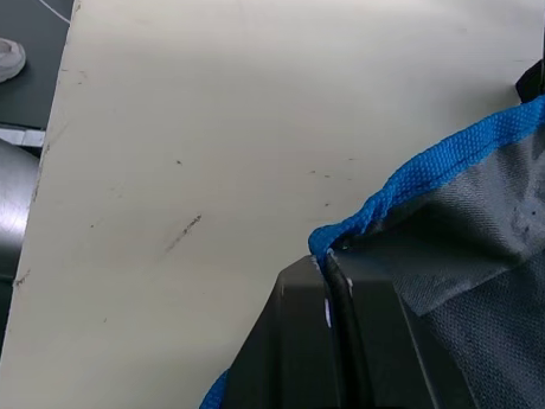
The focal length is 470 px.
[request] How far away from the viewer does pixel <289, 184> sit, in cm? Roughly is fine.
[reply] Around 14 cm.
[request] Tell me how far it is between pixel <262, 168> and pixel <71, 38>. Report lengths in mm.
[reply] That's roughly 78 mm.
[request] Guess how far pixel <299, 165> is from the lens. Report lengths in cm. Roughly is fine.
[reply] Maybe 15 cm.
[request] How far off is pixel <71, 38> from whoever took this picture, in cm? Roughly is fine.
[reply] Somewhere near 16 cm.
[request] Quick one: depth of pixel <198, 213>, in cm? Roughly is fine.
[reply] Approximately 14 cm.
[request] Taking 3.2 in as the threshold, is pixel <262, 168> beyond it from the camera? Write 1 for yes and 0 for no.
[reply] 1
